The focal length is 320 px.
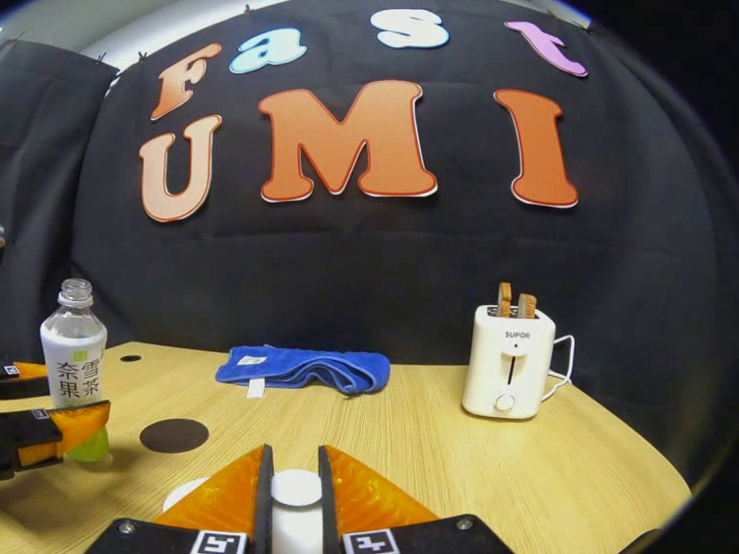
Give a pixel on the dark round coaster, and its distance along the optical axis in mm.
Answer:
[174,435], 282 mm

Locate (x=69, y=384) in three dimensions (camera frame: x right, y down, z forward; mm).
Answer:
(-231, 92, 146)

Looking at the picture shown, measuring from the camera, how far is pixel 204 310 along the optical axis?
62.5 cm

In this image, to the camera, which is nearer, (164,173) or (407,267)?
(407,267)

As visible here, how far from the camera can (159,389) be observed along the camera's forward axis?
0.412 m

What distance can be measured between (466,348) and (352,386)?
9.74 inches

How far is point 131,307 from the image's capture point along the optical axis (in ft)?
2.138

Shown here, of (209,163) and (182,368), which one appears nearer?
(182,368)

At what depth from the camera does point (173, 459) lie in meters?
0.234

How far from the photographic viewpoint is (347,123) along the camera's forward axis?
543 mm

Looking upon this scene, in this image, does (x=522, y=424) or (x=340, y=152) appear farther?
(x=340, y=152)

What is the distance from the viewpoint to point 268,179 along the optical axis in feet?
1.891

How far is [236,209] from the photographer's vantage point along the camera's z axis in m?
0.591

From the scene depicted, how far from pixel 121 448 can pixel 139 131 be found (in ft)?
3.035

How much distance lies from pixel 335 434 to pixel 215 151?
67.6cm

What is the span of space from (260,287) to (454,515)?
55.3 cm

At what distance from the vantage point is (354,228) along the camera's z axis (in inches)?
22.07

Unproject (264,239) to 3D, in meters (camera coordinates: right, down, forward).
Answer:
(-0.203, -0.087, 0.588)
